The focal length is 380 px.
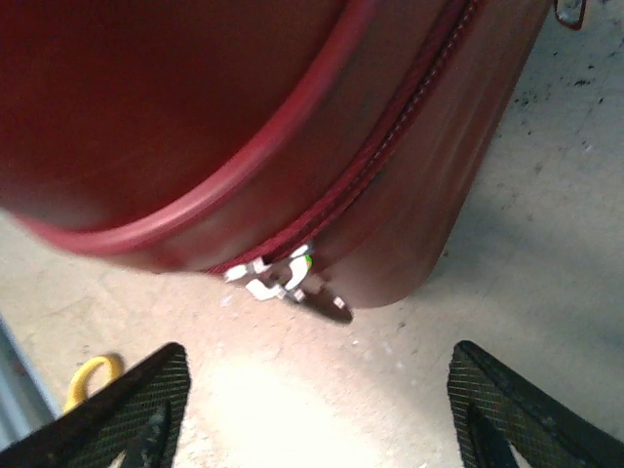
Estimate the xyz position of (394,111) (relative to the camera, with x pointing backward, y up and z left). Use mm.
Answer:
(-60, 19, -13)

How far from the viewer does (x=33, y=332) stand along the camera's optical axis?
0.29 meters

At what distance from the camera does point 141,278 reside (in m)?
0.26

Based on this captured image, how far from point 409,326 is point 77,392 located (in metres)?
0.21

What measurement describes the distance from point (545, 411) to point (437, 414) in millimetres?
111

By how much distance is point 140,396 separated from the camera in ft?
0.23

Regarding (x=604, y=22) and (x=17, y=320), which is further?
(x=17, y=320)

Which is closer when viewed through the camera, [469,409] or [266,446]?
[469,409]

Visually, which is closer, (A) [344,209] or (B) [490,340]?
(A) [344,209]

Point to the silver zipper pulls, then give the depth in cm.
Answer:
[278,278], 6.6 cm

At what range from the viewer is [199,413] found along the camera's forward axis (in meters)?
0.21

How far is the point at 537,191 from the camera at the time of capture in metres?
0.17

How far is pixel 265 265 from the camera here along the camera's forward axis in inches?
2.39

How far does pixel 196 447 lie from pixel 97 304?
127 mm

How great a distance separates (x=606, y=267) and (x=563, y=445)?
12.8 cm

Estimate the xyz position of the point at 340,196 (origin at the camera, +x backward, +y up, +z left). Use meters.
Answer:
(-0.060, 0.006, -0.005)

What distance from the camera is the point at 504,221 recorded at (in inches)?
6.72

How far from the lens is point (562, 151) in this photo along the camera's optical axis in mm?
169
